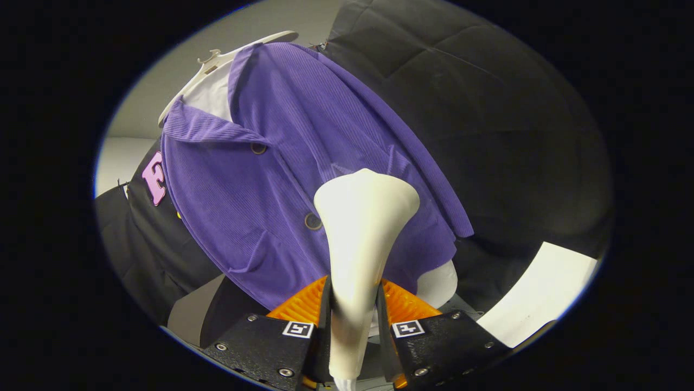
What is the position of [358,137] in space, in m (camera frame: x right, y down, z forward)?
(0.006, -0.080, 0.180)

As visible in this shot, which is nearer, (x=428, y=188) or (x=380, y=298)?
(x=380, y=298)

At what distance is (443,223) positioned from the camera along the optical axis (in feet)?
0.704

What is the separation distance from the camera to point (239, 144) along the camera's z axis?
174mm

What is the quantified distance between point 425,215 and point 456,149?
52.0cm

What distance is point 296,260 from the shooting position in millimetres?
216

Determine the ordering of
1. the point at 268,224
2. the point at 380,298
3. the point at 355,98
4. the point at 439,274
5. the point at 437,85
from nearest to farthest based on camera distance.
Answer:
the point at 380,298
the point at 355,98
the point at 268,224
the point at 439,274
the point at 437,85

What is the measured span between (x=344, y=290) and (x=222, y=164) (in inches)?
8.51

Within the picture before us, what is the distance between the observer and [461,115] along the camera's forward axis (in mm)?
447

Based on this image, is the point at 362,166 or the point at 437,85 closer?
the point at 362,166

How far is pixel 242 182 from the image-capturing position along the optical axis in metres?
0.189

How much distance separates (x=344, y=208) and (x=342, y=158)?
7.7cm

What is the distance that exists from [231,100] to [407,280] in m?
0.374

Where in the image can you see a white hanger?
(217, 63)

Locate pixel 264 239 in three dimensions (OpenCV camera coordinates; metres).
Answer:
(-0.113, 0.055, 0.205)

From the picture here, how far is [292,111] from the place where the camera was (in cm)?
17.0

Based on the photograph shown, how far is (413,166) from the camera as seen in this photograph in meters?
0.191

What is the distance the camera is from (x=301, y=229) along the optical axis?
0.645 feet
